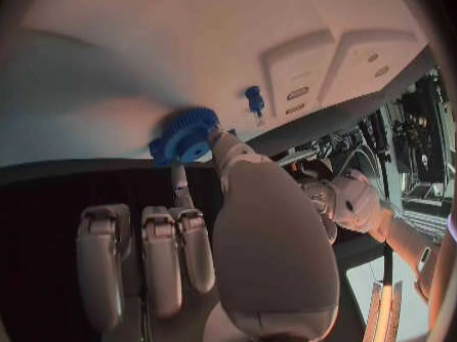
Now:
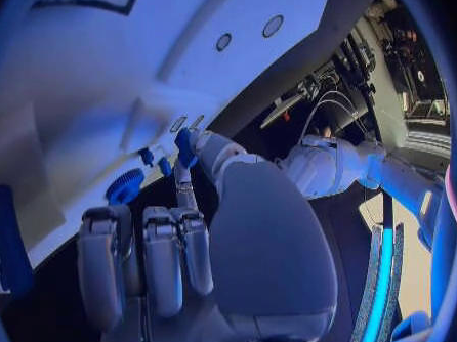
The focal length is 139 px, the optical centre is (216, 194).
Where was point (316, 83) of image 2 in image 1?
[331, 143]
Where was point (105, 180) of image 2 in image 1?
[196, 84]
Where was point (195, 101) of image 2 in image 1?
[318, 84]
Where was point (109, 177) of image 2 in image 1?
[203, 85]
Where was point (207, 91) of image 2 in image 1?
[327, 84]
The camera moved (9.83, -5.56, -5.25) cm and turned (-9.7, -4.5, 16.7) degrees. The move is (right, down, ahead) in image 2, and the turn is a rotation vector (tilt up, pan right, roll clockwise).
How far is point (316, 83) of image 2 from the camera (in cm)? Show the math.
In image 1: (331, 143)
Lens distortion: too large to triangulate
Estimated depth ≈ 82.8 cm
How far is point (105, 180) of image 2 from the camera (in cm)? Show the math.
In image 1: (196, 84)
Lens distortion: too large to triangulate
Estimated depth ≈ 12.6 cm
